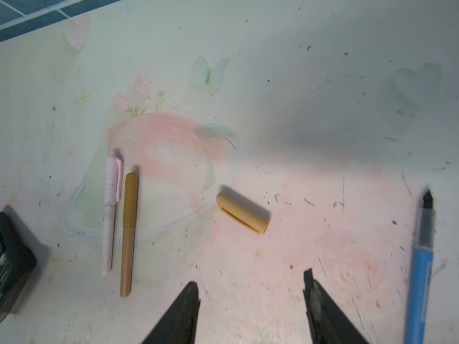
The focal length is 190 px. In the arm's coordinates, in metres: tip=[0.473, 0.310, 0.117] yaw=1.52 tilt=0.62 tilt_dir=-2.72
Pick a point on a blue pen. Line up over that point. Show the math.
Blue pen: at (423, 254)
Where the gripper would land: (279, 243)
Error right in the picture ≈ 0.111 m
Error up in the picture ≈ 0.001 m
Picture right, in the arm's axes = (cos(yaw), sin(yaw)) = (cos(1.52), sin(1.52)) = (0.051, 0.999)
Picture up, in the arm's axes = (-sin(yaw), cos(yaw)) = (-0.999, 0.051)
Move = error right * picture right + error up * picture up = 0.111 * (0.051, 0.999) + 0.001 * (-0.999, 0.051) = (0.005, 0.111) m
Goal = tip + move = (0.473, 0.310) + (0.005, 0.111) = (0.478, 0.421) m
Distance to move = sqrt(0.005^2 + 0.111^2) = 0.111 m
Lined up already (within 0.02 m)? 0.111 >= 0.02, so no
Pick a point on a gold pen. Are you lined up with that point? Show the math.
Gold pen: at (130, 185)
Where the gripper would land: (279, 243)
Error right in the picture ≈ -0.173 m
Error up in the picture ≈ 0.056 m
Picture right, in the arm's axes = (cos(yaw), sin(yaw)) = (cos(1.52), sin(1.52)) = (0.051, 0.999)
Picture up, in the arm's axes = (-sin(yaw), cos(yaw)) = (-0.999, 0.051)
Move = error right * picture right + error up * picture up = -0.173 * (0.051, 0.999) + 0.056 * (-0.999, 0.051) = (-0.065, -0.170) m
Goal = tip + move = (0.473, 0.310) + (-0.065, -0.170) = (0.408, 0.140) m
Distance to move = sqrt((-0.065)^2 + (-0.170)^2) = 0.182 m
Lined up (within 0.02 m)? 0.182 >= 0.02, so no
